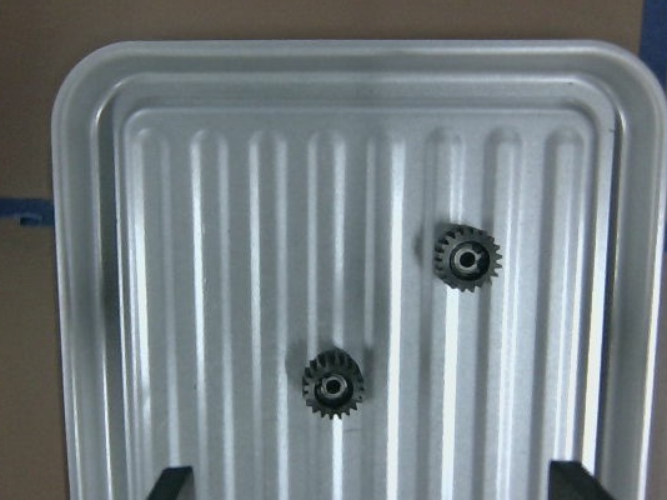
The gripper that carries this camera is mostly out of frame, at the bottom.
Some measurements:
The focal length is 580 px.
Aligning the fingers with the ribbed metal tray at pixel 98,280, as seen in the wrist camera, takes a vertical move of 48 millimeters up.
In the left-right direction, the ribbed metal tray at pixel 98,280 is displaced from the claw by 94 millimeters left.
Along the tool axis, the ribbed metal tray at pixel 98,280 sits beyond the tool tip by 54 millimeters.
